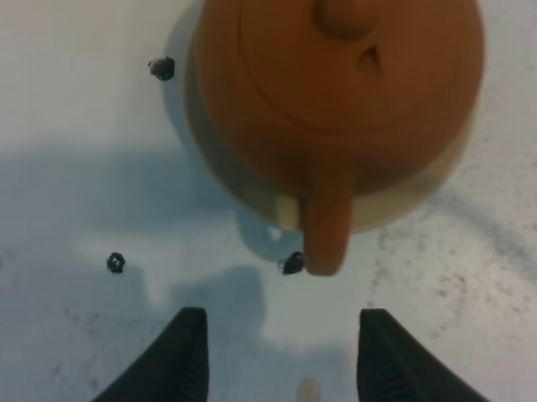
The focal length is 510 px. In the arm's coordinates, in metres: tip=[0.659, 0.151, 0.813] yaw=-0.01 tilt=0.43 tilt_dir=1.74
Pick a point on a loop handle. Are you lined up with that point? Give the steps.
Loop handle: at (326, 227)
Spot straight below the gripper: (295, 287)
Error right in the image ≈ 0.011 m
Error up in the image ≈ 0.023 m
Image right, in the arm's axes = (cos(yaw), sin(yaw)) = (cos(-0.01), sin(-0.01)) = (1.000, -0.010)
Image up, in the arm's axes = (-sin(yaw), cos(yaw)) = (0.010, 1.000)
Move = error right * image right + error up * image up = 0.011 * (1.000, -0.010) + 0.023 * (0.010, 1.000) = (0.011, 0.023) m
Goal = tip + move = (0.659, 0.151) + (0.011, 0.023) = (0.670, 0.174) m
Distance to move = sqrt(0.011^2 + 0.023^2) = 0.025 m
Lined up (within 0.02 m)? 0.025 >= 0.02, so no
